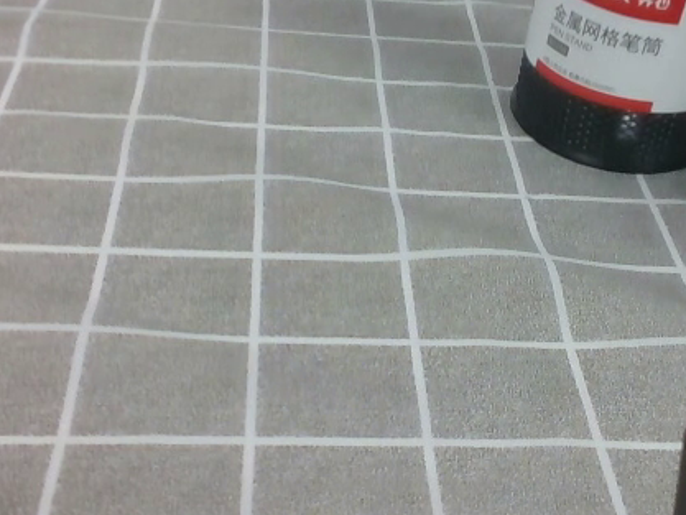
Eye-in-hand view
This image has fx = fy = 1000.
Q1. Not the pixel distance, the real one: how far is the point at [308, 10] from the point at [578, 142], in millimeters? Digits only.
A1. 159

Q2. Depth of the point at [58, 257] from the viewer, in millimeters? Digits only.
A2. 326

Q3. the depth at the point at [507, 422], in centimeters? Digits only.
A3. 26.9

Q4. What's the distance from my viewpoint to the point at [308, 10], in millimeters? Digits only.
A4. 466

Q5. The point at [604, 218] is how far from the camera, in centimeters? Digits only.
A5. 34.2

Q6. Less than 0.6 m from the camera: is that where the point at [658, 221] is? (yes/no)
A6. Yes.

